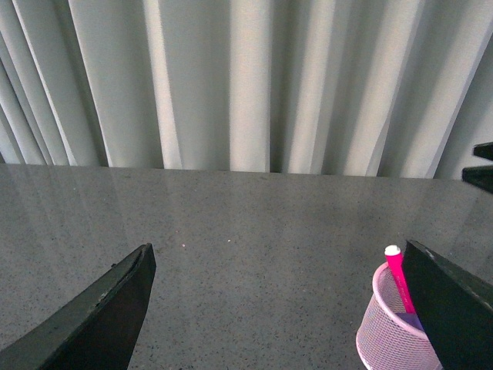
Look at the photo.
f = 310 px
the pink pen at pixel (394, 257) gripper-relative location: 116 mm right, 109 mm down, 116 mm forward.
